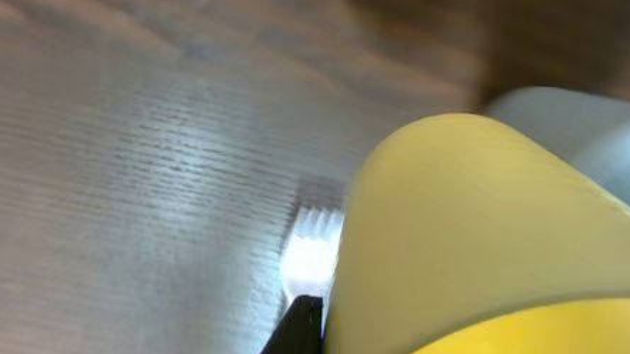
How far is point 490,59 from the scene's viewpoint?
0.207 metres

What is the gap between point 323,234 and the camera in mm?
238

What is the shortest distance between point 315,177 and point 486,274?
15.8 cm

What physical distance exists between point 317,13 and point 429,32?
0.163ft

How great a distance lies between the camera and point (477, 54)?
20.6 cm

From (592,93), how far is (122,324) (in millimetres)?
266

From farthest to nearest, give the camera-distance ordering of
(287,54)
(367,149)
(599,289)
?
(367,149) → (287,54) → (599,289)

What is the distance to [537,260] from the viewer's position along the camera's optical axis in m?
0.068

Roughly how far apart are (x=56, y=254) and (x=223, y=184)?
0.298 ft

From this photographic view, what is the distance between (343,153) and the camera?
0.220 m

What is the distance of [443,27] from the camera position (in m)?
0.199

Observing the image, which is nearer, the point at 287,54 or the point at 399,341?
the point at 399,341

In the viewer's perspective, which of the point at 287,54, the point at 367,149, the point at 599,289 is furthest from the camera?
the point at 367,149

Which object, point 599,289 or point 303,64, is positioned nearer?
point 599,289

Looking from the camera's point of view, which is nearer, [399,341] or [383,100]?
[399,341]

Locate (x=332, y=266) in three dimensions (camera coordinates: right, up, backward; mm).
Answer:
(9, -47, -246)

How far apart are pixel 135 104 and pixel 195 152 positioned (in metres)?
0.033

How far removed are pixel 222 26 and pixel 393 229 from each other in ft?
0.433

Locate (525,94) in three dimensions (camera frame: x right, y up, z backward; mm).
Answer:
(98, 38, -213)

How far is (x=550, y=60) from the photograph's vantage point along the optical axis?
210mm

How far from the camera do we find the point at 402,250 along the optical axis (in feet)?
0.287

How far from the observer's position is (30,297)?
0.238m

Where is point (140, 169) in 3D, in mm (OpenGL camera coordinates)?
(-81, 4, -215)
